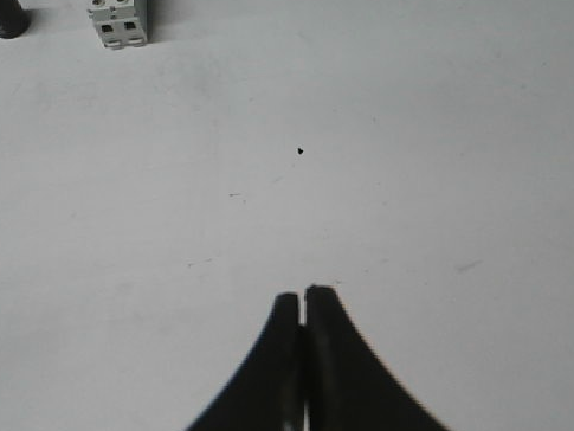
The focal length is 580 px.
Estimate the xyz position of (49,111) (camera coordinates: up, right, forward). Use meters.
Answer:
(0.078, -0.178, 0.440)

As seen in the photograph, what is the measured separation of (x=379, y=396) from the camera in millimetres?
77

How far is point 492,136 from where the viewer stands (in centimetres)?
41.7

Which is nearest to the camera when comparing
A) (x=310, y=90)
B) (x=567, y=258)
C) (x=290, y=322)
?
(x=290, y=322)

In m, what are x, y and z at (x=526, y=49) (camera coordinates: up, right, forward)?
(0.131, 0.189, 0.451)

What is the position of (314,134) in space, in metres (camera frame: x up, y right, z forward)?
(0.060, 0.020, 0.424)

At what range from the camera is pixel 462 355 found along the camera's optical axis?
0.350m

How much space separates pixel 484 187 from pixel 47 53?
0.351 metres

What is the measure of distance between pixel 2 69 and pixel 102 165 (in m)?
0.126

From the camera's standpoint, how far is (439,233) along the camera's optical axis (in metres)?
0.386

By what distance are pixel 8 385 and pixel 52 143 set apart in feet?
0.550

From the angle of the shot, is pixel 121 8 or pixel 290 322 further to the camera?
pixel 121 8

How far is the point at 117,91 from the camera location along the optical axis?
0.448 m

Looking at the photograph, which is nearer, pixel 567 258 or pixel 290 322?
pixel 290 322

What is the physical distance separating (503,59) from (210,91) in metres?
0.230

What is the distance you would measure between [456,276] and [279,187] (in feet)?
0.430

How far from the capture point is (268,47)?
0.463 m

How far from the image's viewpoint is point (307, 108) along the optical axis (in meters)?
0.435

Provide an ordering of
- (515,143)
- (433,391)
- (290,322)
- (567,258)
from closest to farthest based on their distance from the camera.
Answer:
(290,322)
(433,391)
(567,258)
(515,143)

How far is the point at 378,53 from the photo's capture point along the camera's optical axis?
0.456 m

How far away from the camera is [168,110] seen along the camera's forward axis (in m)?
0.439

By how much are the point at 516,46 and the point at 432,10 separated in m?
0.074
